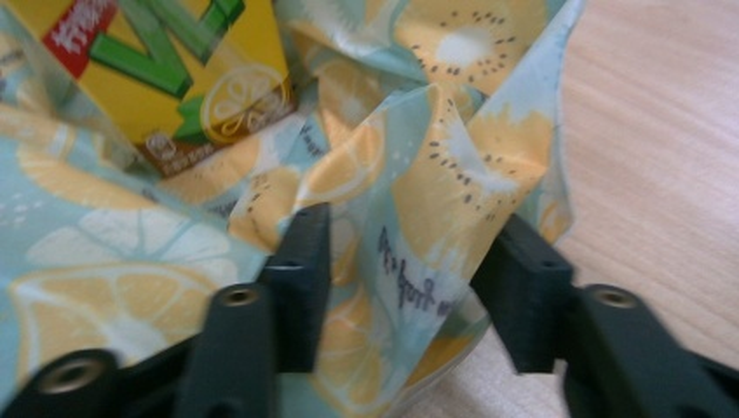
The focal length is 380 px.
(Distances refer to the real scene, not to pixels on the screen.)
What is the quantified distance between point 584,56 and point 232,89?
0.167 m

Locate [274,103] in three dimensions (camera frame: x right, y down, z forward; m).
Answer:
(-0.043, -0.047, 0.171)

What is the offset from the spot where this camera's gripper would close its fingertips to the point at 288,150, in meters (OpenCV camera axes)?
(-0.045, -0.033, 0.058)

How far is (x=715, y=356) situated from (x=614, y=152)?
80mm

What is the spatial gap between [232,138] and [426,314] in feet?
0.424

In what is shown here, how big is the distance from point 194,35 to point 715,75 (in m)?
0.231

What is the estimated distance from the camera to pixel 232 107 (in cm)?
16.3

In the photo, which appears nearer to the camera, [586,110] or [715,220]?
[715,220]

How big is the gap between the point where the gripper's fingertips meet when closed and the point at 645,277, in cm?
9.2

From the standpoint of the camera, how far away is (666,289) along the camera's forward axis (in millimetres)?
130

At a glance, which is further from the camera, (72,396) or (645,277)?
(645,277)

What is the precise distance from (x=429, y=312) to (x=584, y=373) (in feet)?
0.097

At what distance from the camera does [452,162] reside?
7.8 centimetres

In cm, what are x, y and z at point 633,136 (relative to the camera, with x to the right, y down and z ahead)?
(11.4, -3.1, 16.1)

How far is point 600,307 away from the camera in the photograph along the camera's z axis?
6.5 centimetres

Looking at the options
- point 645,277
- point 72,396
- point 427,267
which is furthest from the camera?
point 645,277

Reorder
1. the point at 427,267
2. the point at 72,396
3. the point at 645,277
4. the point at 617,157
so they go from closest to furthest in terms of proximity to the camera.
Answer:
1. the point at 72,396
2. the point at 427,267
3. the point at 645,277
4. the point at 617,157

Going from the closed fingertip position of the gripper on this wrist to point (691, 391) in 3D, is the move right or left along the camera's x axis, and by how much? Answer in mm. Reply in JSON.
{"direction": "right", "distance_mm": 33}

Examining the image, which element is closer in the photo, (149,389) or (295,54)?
(149,389)

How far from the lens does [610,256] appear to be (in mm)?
136

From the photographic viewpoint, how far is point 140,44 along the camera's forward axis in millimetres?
134

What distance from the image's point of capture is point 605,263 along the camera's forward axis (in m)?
0.134

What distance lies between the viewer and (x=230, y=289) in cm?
7.0

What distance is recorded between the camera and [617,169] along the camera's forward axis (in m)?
0.154

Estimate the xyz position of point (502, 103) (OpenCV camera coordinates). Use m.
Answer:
(0.030, -0.023, 0.084)

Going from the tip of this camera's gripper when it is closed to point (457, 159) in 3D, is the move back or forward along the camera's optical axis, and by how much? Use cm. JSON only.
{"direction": "back", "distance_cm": 3.4}
